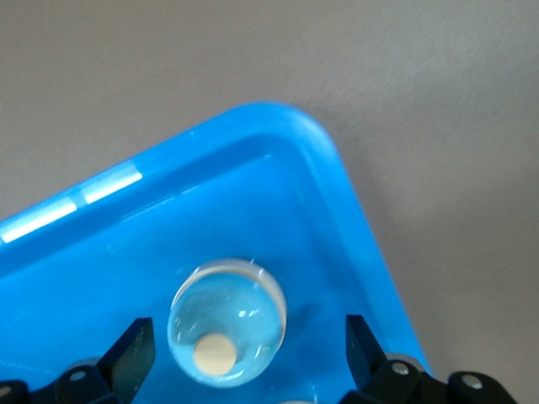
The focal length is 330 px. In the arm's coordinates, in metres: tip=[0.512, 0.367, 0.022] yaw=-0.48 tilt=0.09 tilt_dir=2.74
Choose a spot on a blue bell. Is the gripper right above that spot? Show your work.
Blue bell: pixel (226, 332)
Where the gripper would land: (249, 321)
Offset right in the image ≈ -0.010 m
Offset up in the image ≈ -0.002 m
Image right, in the arm's axes = (cos(yaw), sin(yaw)) = (cos(-0.48), sin(-0.48)) = (0.887, -0.462)
Image up, in the arm's axes = (-sin(yaw), cos(yaw)) = (0.462, 0.887)
Move = offset right × image right + offset up × image up = -0.010 × (0.887, -0.462) + (-0.002) × (0.462, 0.887) = (-0.010, 0.003) m
Target = tip + move = (0.512, 0.367) + (-0.010, 0.003) = (0.502, 0.370) m
Length of the move = √((-0.010)² + 0.003²) = 0.010 m
Lined up (within 0.02 m)? 0.010 < 0.02, so yes
